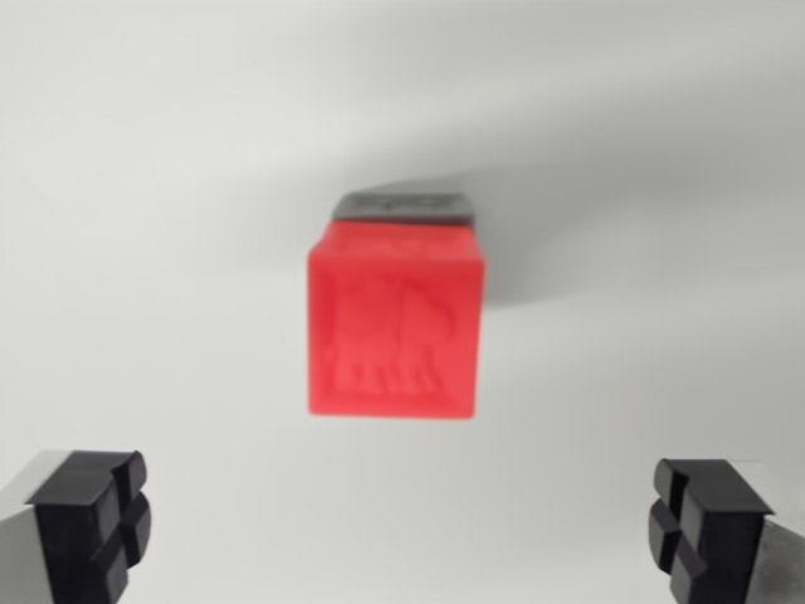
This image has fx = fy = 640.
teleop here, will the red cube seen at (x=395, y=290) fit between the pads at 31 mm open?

No.

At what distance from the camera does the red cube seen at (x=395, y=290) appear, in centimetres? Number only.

19.4

